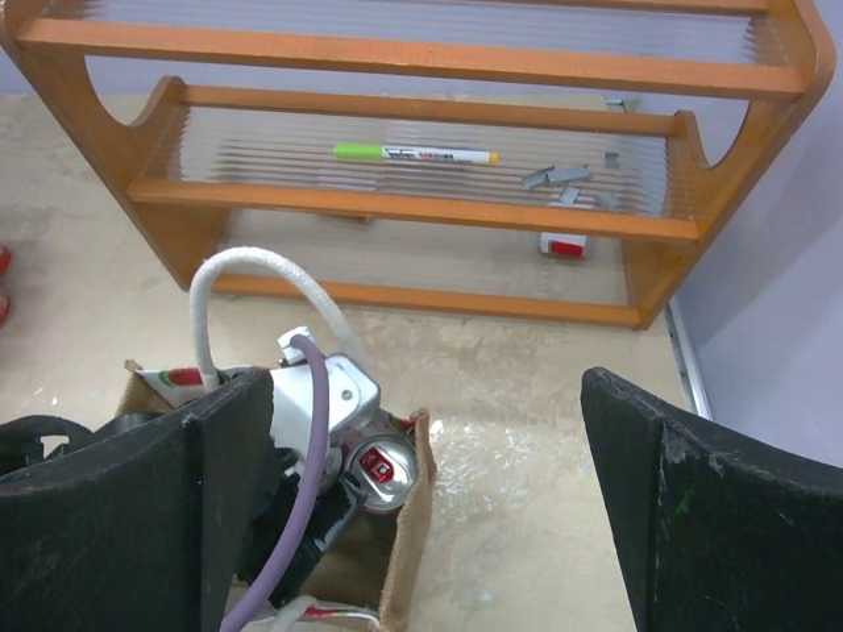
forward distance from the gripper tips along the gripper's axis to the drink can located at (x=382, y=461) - 61 mm.
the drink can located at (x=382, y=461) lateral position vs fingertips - Left by 30 mm.
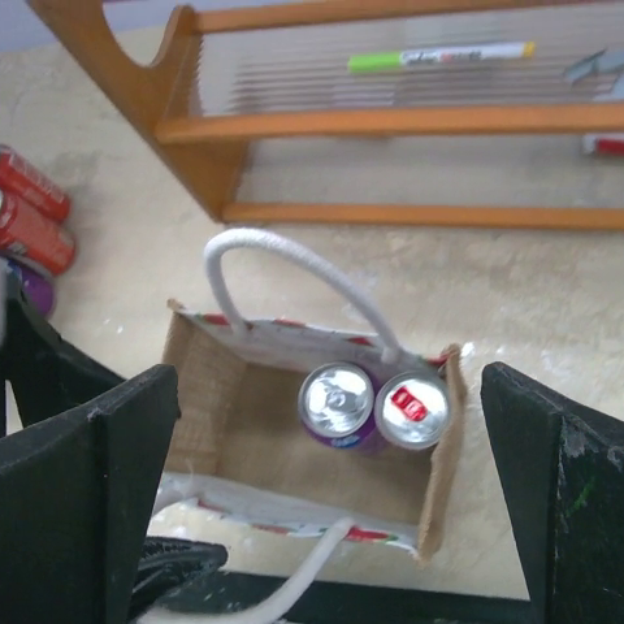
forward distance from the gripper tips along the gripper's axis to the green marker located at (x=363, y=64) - 330 mm.
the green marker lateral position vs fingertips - Right by 26 mm.
